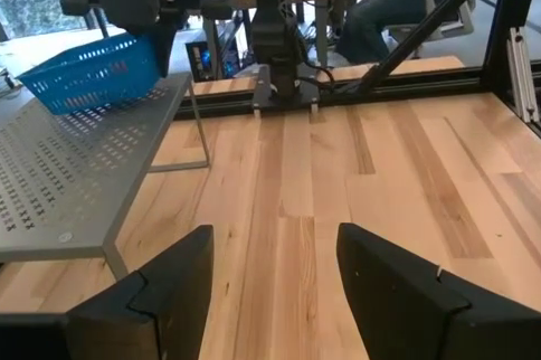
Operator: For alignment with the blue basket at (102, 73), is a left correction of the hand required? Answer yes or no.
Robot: Yes
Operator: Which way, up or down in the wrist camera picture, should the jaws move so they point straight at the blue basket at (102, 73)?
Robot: Up, in the camera frame.
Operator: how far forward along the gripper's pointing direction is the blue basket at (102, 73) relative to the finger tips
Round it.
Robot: Around 31 cm to go.
